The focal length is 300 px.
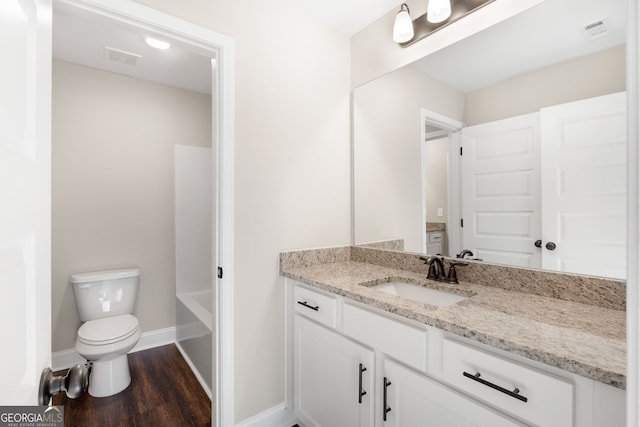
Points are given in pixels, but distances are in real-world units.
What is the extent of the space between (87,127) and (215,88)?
1564 mm

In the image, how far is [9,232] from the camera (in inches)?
17.8

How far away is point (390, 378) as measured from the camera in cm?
116

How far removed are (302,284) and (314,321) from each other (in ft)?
0.65

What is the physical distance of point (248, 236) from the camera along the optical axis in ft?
5.31

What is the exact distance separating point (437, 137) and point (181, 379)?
7.81 feet

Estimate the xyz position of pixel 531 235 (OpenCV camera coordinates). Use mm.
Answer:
(926, 96, 1327)

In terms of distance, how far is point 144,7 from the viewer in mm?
1309

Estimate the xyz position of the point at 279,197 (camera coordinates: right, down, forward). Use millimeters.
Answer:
(-232, -92, 1737)

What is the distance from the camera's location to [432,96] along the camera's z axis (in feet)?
5.51

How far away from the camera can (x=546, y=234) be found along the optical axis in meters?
1.28

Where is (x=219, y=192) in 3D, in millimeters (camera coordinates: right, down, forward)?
(-508, -106, 1531)

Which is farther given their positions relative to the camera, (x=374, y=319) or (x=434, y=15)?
(x=434, y=15)

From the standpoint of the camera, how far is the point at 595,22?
3.75 feet

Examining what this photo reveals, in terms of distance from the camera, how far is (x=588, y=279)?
1.14 metres

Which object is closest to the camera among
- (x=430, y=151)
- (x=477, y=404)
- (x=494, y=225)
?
(x=477, y=404)

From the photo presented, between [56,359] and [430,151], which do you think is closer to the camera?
[430,151]

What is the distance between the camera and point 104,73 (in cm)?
246

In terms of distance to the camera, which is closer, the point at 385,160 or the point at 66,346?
the point at 385,160

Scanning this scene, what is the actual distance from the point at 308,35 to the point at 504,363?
1.91 meters

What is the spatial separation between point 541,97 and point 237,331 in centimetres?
178

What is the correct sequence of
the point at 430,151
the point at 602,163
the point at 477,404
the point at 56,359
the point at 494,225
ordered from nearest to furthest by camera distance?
the point at 477,404 → the point at 602,163 → the point at 494,225 → the point at 430,151 → the point at 56,359

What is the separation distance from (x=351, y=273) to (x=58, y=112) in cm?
247
